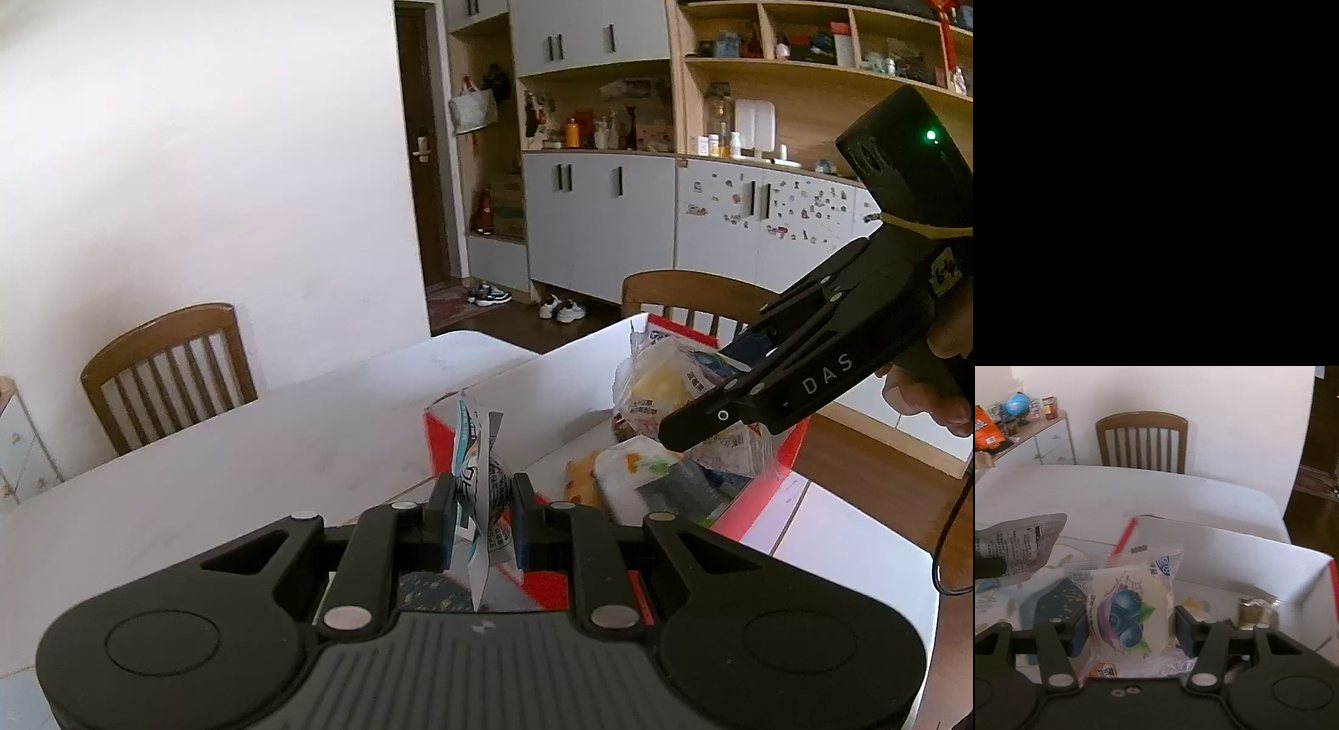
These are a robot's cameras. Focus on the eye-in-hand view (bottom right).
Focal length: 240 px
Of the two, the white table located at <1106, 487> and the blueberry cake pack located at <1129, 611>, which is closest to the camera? the blueberry cake pack
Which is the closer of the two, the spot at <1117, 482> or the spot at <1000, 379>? the spot at <1117, 482>
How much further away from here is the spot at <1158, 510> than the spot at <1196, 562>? roughly 0.154 m
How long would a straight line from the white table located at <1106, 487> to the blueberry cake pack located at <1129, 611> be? roughly 0.459 m
